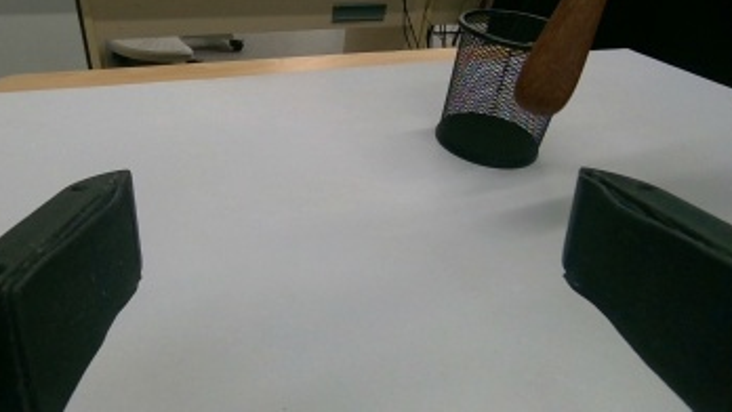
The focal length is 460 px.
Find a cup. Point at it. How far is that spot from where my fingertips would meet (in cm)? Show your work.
Where the fingertips would meet: at (340, 190), depth: about 11.4 cm
Cup: at (491, 133), depth: about 34.2 cm
Forward = object depth - fingertip depth = 34.2 - 11.4 = 22.8 cm
Right of the fingertips: about 13.3 cm
Down from the fingertips: about -2.7 cm
Distance = sqrt(forward^2 + right^2 + down^2) = sqrt(22.8^2 + 13.3^2 + (-2.7)^2) = 26.5 cm
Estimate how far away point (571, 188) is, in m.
0.334
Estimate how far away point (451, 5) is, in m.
1.713
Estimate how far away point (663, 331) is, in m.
0.071
